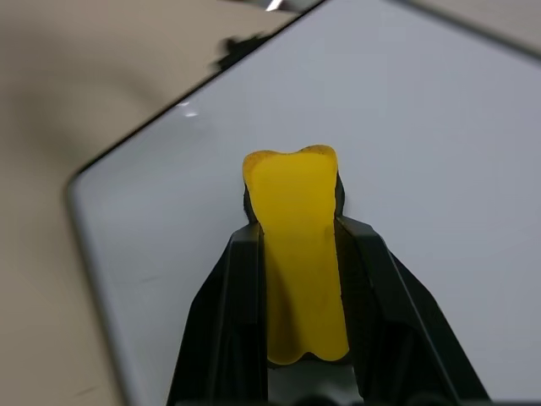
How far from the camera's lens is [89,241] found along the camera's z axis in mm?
139

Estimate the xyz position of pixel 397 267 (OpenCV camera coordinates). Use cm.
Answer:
(2.8, 1.4, 7.2)

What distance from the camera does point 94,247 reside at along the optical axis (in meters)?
0.14

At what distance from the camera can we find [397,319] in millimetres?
62

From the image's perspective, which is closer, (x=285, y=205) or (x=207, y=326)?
(x=207, y=326)

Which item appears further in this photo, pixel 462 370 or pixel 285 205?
pixel 285 205

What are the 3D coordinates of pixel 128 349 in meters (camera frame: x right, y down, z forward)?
(-0.046, 0.050, 0.112)

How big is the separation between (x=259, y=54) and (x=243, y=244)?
0.12 meters

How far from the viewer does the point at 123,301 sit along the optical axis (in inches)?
4.75

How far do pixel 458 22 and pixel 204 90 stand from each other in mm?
117

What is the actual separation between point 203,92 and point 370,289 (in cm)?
13.0

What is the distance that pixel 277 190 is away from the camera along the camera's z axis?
106 millimetres

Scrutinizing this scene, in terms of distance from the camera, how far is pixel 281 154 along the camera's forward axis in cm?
11.2

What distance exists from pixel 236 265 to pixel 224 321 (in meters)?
0.01

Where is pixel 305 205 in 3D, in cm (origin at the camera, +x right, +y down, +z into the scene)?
(1.2, 0.1, 10.4)

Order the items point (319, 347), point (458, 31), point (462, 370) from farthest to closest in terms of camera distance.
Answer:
1. point (458, 31)
2. point (319, 347)
3. point (462, 370)

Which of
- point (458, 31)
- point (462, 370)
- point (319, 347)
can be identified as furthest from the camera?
point (458, 31)

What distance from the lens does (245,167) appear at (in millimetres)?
112

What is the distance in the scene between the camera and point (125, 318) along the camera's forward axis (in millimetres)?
117

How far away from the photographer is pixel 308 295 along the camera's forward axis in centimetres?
9.4

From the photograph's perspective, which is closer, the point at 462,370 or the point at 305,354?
the point at 462,370

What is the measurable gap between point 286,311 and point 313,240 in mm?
22

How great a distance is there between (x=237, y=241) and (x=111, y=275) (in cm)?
7.0
